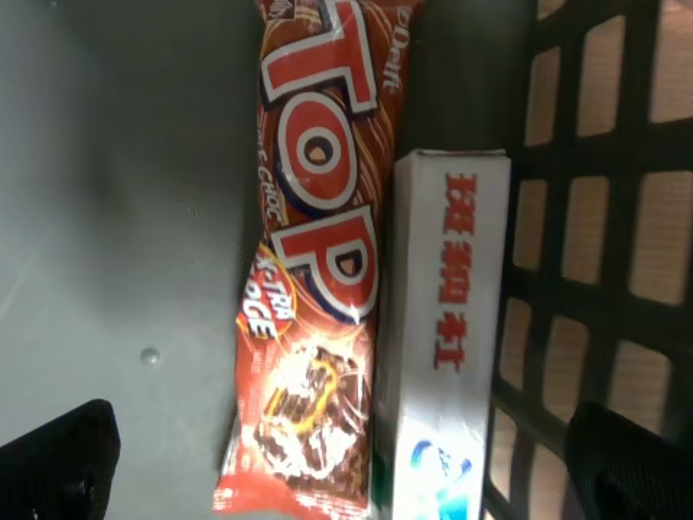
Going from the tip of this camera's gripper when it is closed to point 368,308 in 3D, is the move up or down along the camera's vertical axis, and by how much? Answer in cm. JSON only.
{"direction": "up", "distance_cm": 1.9}

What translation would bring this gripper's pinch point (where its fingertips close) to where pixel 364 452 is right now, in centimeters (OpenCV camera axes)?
(0.8, 3.1, 6.2)

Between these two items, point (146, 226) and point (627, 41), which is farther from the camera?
point (146, 226)

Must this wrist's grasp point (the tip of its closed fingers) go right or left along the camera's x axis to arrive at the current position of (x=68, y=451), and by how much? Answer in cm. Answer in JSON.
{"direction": "left", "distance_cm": 4.5}

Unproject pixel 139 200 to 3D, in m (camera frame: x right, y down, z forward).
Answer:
(-0.068, -0.020, 0.153)

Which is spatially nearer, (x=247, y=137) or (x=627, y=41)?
(x=627, y=41)

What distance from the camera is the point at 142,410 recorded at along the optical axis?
163mm

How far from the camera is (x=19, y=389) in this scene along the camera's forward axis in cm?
15.8

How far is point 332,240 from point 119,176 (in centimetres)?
7.4

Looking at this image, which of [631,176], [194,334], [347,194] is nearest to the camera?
[631,176]

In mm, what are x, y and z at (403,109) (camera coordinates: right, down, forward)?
(18, -48, 151)

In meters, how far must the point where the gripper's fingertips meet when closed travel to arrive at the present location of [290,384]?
0.057

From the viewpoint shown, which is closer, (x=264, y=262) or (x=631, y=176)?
(x=631, y=176)

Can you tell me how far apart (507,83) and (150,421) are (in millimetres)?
167

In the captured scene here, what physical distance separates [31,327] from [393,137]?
136 mm

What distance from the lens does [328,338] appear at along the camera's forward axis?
0.148m

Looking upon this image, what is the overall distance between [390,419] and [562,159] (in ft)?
0.280

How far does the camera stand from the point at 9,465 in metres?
0.066

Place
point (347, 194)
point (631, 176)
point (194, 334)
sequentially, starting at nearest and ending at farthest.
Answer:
1. point (631, 176)
2. point (347, 194)
3. point (194, 334)

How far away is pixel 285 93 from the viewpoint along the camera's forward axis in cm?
13.6

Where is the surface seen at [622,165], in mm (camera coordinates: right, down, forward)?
(62, -21, 106)

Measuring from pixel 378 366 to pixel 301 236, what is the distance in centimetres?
5.0

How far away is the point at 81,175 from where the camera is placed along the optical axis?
5.94 inches

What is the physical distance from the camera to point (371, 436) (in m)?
0.157

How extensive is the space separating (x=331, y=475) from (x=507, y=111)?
0.134 metres

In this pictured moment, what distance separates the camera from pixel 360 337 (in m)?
0.148

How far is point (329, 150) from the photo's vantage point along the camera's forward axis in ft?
0.450
